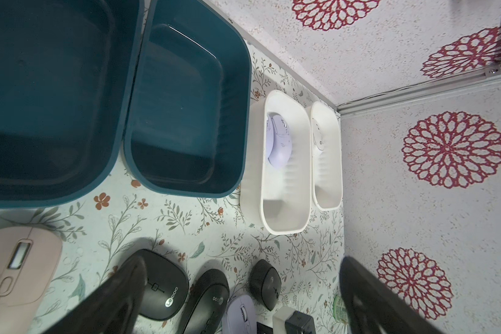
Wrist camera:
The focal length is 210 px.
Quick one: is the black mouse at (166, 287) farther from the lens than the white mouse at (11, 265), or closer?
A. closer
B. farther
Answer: A
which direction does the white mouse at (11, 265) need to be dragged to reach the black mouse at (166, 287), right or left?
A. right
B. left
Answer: A
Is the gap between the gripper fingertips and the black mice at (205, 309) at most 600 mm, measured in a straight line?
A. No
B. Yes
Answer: B
